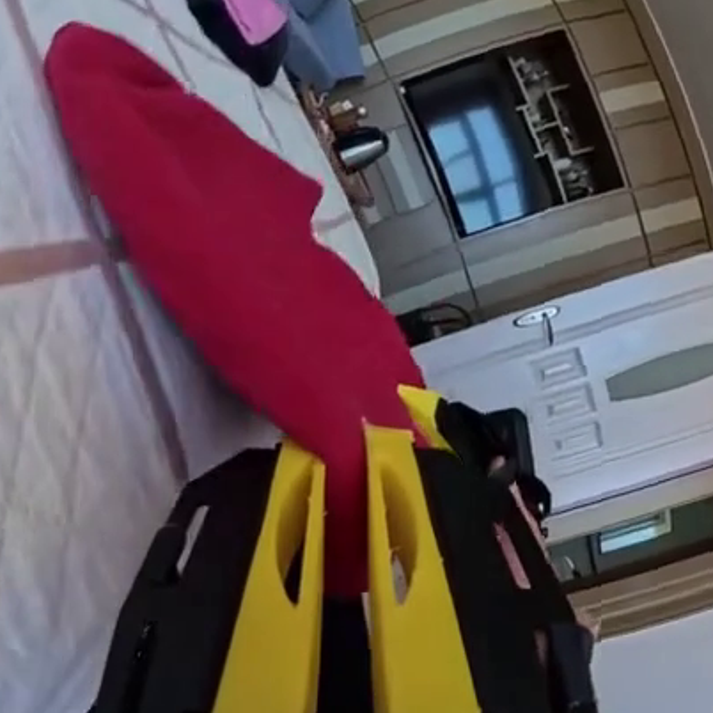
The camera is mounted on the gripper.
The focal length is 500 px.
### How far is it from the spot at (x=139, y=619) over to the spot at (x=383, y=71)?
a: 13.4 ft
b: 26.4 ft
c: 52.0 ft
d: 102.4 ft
a

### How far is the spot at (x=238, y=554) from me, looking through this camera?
0.3 ft.

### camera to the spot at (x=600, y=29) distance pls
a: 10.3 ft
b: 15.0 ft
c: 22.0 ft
a

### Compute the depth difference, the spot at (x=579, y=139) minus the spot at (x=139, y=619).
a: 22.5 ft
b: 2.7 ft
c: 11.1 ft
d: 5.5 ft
c

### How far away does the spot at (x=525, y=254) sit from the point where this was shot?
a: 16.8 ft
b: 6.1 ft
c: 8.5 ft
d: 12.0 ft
d

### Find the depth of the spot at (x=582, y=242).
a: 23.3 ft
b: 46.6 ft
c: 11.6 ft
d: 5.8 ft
c

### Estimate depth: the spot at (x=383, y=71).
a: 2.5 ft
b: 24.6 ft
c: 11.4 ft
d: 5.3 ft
c

